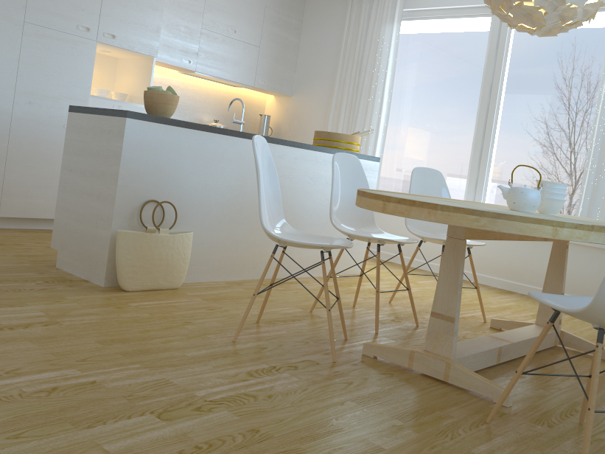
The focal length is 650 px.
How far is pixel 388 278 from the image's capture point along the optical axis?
5.25 meters

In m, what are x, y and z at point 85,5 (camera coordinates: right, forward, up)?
(-1.71, 5.00, 1.74)

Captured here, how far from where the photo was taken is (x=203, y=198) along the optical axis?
3.91 m

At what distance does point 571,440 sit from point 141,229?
2352mm

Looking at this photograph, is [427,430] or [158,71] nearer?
[427,430]

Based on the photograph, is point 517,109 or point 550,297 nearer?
point 550,297

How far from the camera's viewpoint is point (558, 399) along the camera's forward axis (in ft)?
8.90

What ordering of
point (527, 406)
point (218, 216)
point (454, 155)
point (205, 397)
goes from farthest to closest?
1. point (454, 155)
2. point (218, 216)
3. point (527, 406)
4. point (205, 397)

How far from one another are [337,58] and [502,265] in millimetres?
2783

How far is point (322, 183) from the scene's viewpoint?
15.5ft

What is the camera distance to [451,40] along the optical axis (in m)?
6.08

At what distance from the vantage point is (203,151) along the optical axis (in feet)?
12.6

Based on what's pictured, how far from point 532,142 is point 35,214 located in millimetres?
4120

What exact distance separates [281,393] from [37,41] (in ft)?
12.1

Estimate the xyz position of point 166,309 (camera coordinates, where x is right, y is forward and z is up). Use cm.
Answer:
(-67, 322, -40)

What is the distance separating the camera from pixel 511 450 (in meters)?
2.10

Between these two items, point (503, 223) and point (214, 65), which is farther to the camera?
point (214, 65)

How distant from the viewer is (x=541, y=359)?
334cm

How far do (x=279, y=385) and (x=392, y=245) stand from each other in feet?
13.5

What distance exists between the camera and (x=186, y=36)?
6.02m

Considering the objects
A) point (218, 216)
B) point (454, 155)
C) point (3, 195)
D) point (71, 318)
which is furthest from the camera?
point (454, 155)

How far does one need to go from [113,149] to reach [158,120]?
0.29m

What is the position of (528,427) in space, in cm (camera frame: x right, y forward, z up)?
(79, 233, -70)
